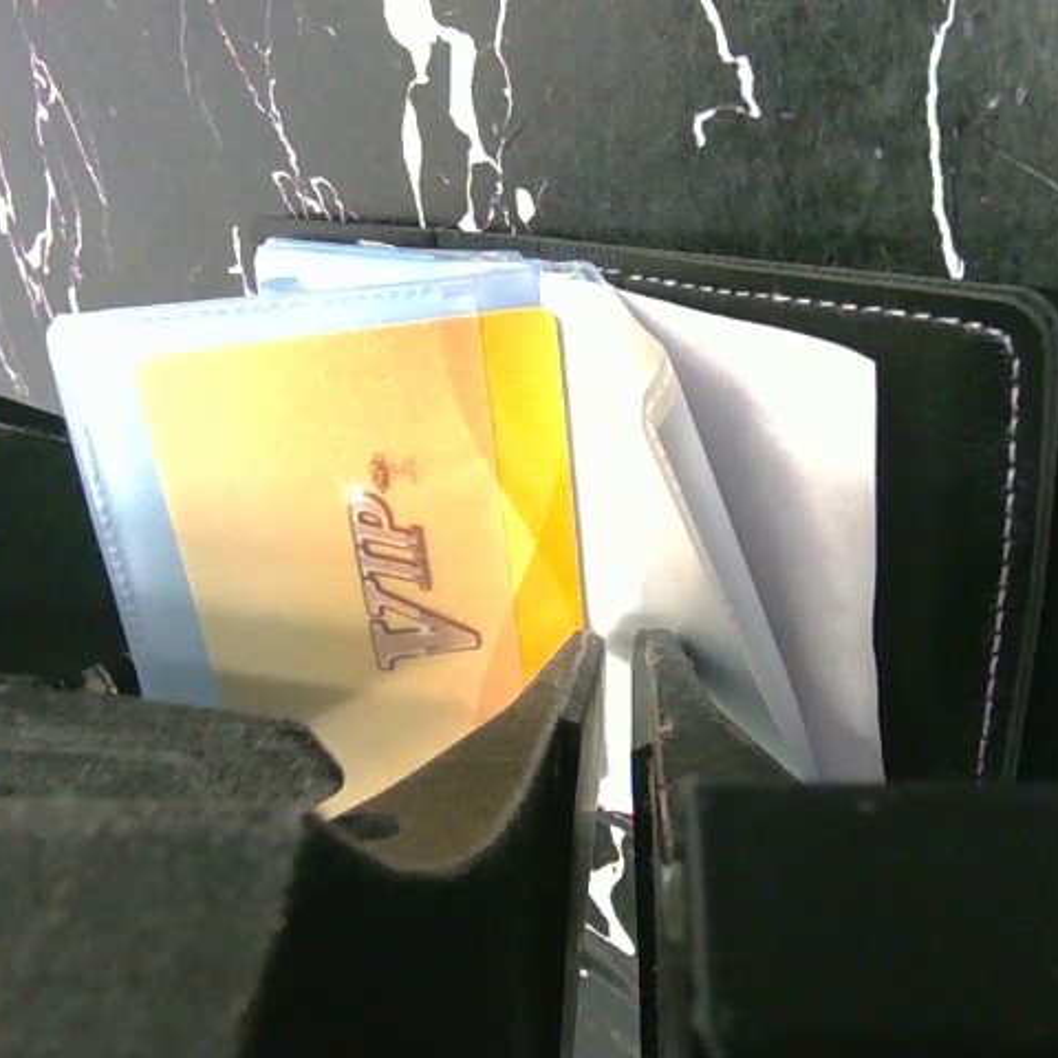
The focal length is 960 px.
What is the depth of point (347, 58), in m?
0.157
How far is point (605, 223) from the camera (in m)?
0.134
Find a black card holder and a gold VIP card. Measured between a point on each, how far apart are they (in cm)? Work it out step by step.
Black card holder: pixel (957, 340), depth ≈ 10.7 cm
Gold VIP card: pixel (362, 446), depth ≈ 13.6 cm
Difference across the image ≈ 7.6 cm
Depth difference = 13.6 − 10.7 = 2.9 cm
Straight-line distance = √(difference across the image² + depth difference²) = √(7.6² + 2.9²) = 8.1 cm
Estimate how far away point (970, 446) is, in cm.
11.0
